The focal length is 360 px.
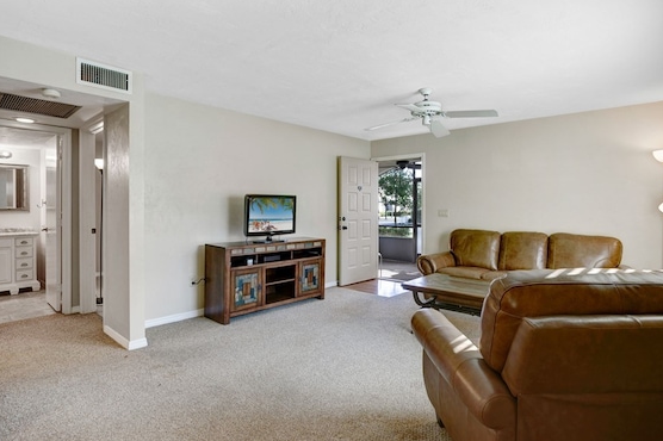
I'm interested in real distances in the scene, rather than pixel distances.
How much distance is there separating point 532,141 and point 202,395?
15.7 ft

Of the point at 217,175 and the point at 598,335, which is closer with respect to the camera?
the point at 598,335

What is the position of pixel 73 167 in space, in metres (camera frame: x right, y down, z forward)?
(-3.01, -0.62, 4.23)

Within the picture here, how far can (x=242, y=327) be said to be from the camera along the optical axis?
380 centimetres

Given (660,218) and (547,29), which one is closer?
(547,29)

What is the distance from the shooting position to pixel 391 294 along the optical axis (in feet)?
17.1

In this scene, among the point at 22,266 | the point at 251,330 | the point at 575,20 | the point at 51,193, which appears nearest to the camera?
the point at 575,20

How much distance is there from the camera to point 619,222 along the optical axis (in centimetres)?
422

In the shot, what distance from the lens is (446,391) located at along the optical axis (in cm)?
172

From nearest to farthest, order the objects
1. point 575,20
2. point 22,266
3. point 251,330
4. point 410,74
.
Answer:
point 575,20
point 410,74
point 251,330
point 22,266

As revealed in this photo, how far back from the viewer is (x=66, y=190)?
4.20 m

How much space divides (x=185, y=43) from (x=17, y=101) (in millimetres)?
1837

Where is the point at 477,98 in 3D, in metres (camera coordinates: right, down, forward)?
(1.54, -1.30, 3.82)

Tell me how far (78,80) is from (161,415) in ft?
8.21

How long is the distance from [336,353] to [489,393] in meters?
2.01

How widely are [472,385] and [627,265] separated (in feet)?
12.9

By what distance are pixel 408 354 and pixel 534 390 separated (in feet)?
6.36

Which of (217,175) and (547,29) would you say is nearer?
(547,29)

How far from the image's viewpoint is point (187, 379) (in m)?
2.66

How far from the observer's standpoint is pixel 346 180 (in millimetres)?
5841

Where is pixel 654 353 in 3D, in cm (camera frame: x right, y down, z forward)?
(107, 44, 123)

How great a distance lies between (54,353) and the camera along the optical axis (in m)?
3.09

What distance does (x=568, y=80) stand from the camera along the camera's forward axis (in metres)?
3.27
